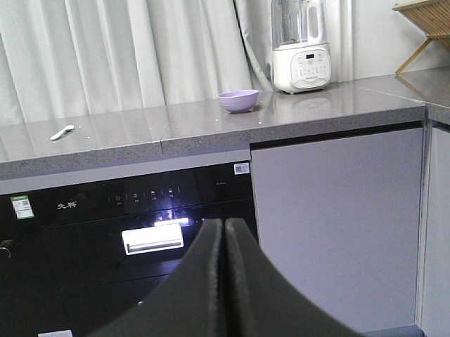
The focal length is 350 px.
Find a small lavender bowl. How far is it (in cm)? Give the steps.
Location: (240, 101)
Edge pixels: (220, 103), (256, 99)
Size in pixels = √((256 − 220)² + (103 − 99)²) = 36 px
Physical size ≈ 11.4 cm
Depth = focal length × physical size ÷ size in pixels = 350 × 11.4 ÷ 36 = 110.8 cm
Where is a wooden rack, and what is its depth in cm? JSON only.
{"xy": [430, 14], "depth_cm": 124.2}
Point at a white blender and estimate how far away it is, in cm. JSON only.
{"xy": [300, 54], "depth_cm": 127.2}
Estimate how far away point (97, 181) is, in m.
0.93
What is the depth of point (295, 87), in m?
1.31
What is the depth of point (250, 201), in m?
0.98
